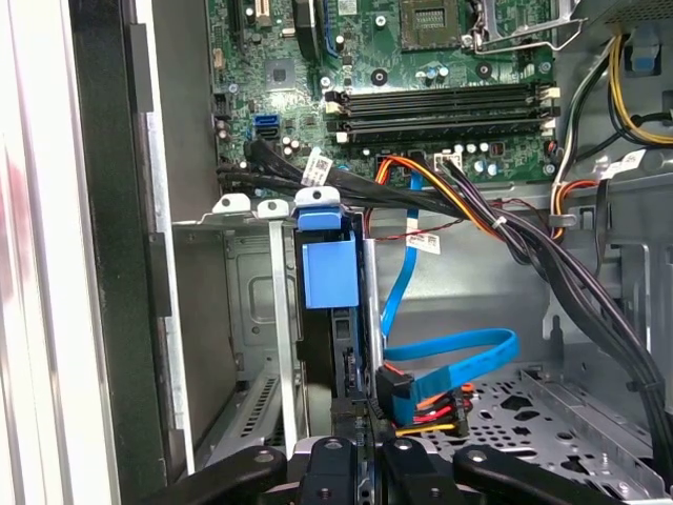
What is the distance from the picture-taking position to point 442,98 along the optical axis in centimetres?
29.3

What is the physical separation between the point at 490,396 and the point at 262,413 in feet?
0.524

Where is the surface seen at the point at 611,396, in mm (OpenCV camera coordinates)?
(172, 86, 255)

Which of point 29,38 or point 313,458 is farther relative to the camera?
point 29,38

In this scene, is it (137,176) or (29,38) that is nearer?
(137,176)

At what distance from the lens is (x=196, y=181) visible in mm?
234

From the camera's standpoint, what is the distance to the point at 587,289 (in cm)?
22.5

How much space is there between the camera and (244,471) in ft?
0.330

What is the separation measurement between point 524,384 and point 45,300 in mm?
376

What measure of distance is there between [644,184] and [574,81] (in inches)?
5.24

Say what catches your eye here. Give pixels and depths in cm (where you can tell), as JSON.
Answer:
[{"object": "blue flat cable", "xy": [476, 364]}, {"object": "disk", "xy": [328, 275], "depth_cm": 16.6}, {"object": "cage wall", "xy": [253, 305], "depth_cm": 32.3}, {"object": "motherboard", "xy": [422, 63], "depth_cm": 29.8}]

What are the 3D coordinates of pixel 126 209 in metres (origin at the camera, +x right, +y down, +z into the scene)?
(-0.075, -0.017, 0.150)

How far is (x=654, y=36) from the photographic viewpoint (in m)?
0.291

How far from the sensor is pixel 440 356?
12.96 inches

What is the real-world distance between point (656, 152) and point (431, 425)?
0.195 meters

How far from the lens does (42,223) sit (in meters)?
0.328

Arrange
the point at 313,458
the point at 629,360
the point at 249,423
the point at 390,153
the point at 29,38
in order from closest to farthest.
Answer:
the point at 313,458 → the point at 629,360 → the point at 249,423 → the point at 390,153 → the point at 29,38

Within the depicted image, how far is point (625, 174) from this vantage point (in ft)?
0.745
